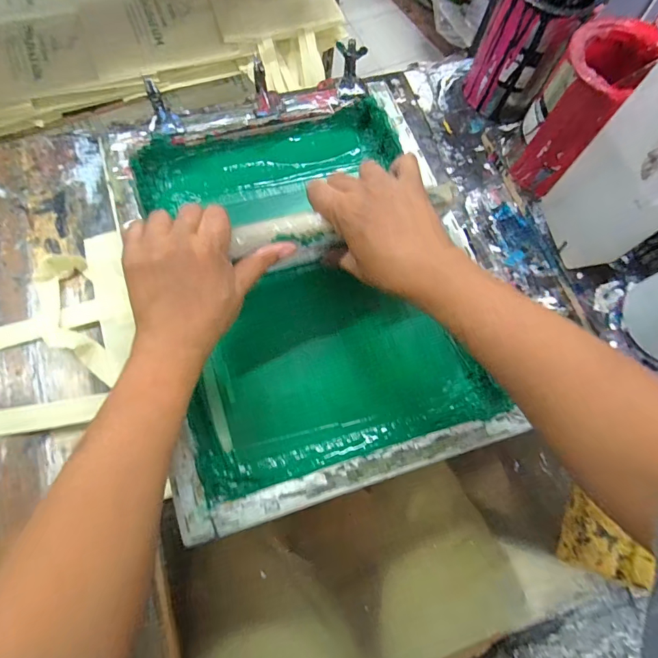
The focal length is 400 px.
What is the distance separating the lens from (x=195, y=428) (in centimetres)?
39.3

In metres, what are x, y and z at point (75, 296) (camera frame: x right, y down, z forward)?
(-0.276, -0.035, 0.440)

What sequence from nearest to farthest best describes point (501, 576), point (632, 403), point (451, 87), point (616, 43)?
point (632, 403) → point (616, 43) → point (501, 576) → point (451, 87)

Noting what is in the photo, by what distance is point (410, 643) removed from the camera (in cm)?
47.7

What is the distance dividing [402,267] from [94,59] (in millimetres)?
976

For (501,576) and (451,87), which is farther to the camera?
(451,87)

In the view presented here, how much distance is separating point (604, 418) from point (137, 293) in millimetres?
342

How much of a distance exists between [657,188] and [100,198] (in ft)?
1.887

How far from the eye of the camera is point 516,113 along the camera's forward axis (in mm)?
553

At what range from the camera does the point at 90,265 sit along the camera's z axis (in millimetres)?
451

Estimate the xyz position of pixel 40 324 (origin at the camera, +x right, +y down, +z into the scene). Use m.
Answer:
(-0.302, -0.005, 0.423)

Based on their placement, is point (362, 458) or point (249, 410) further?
point (249, 410)

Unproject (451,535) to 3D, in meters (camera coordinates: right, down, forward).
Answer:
(0.157, 0.263, 0.515)

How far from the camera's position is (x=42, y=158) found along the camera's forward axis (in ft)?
1.641

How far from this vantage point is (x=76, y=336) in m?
0.412

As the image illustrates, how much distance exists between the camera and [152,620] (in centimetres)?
34.8

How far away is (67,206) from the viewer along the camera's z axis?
0.482m

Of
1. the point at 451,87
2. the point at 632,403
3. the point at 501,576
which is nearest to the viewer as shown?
the point at 632,403

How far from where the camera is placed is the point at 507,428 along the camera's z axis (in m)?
0.386

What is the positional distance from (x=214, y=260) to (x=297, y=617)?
0.446 m

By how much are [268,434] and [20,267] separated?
0.333 metres

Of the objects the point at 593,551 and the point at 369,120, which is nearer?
the point at 593,551

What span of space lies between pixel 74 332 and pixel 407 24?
7.123 ft
